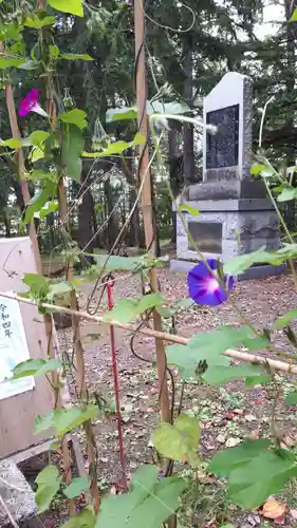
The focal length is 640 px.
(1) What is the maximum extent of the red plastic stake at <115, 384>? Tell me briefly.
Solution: Approximately 0.70 metres.
